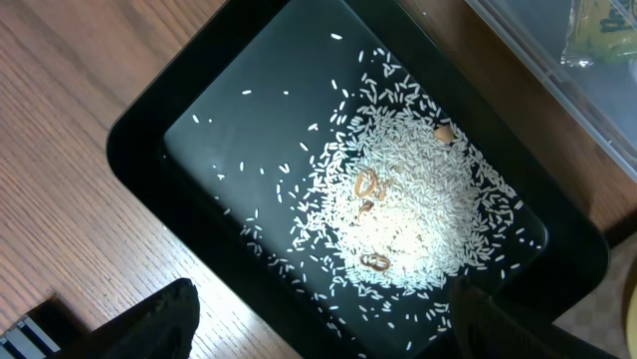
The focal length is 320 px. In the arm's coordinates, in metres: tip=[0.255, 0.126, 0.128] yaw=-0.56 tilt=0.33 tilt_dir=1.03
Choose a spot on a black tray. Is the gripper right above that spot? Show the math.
Black tray: at (164, 150)
Spot straight below the gripper: (321, 204)
Error right in the image: about -0.112 m
Error up in the image: about 0.037 m
Image right, in the arm's axes = (cos(yaw), sin(yaw)) = (cos(-0.56), sin(-0.56)) = (0.847, -0.531)
Image up, in the arm's axes = (-sin(yaw), cos(yaw)) = (0.531, 0.847)
Move = error right * image right + error up * image up = -0.112 * (0.847, -0.531) + 0.037 * (0.531, 0.847) = (-0.075, 0.091) m
Goal = tip + move = (0.255, 0.126) + (-0.075, 0.091) = (0.180, 0.217) m
Length of the move = sqrt((-0.075)^2 + 0.091^2) = 0.118 m
Lined up (within 0.02 m)? 0.118 >= 0.02, so no
